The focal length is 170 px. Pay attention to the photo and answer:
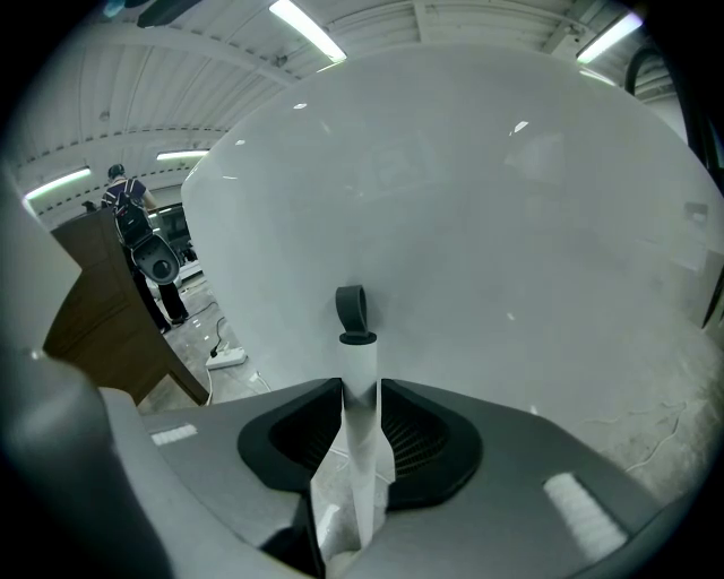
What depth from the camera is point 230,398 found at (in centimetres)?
47.0

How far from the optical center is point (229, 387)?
51.5 centimetres

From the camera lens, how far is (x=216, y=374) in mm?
570

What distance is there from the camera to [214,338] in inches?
32.23

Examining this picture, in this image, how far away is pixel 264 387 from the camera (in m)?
0.518

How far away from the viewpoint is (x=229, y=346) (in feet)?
2.250

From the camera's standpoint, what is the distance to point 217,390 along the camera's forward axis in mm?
496

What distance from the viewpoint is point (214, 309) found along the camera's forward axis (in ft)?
3.940
